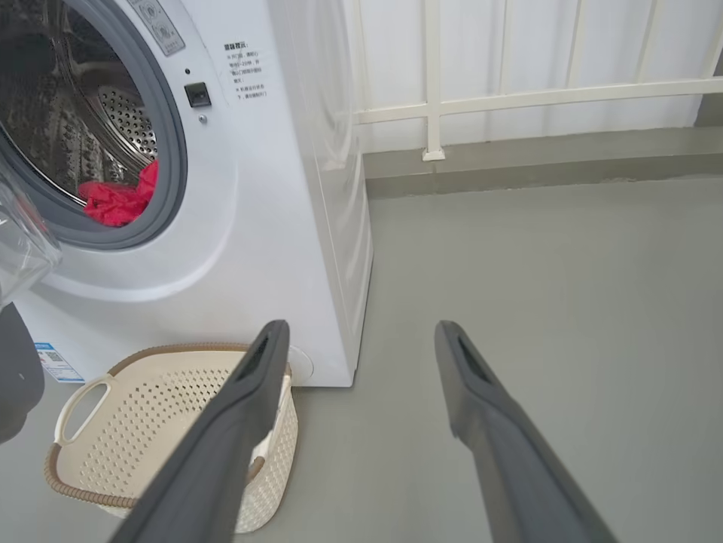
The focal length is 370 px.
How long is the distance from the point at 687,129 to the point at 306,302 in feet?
4.891

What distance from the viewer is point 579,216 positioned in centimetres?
102.9

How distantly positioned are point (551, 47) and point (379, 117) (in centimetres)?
54.6

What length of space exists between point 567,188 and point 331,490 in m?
1.125

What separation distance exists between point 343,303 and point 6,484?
64.4 cm

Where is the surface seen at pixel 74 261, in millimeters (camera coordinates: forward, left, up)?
(527, 424, 16)

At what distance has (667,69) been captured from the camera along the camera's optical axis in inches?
44.73

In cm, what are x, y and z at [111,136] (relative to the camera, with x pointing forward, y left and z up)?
(79.5, 54.3, 29.1)

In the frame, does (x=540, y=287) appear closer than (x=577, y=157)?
Yes

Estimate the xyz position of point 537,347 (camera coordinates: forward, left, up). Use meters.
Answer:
(0.667, -0.315, -0.137)

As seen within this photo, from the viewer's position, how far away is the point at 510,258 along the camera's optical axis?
2.976 feet

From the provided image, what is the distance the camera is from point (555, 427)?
21.04 inches

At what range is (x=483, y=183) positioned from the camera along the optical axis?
1.227 meters

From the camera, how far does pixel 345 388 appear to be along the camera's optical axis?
63.8 centimetres

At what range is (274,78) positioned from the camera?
1.157 feet

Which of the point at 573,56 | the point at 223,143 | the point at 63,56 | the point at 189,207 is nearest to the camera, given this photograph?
the point at 223,143

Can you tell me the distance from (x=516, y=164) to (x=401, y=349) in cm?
80.3

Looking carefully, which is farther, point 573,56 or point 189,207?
point 573,56

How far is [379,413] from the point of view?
23.27 inches

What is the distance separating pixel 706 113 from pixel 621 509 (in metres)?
1.457

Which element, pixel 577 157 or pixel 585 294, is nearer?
pixel 585 294

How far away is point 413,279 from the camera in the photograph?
89.0 cm

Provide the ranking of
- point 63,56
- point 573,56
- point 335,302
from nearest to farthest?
point 335,302 → point 63,56 → point 573,56
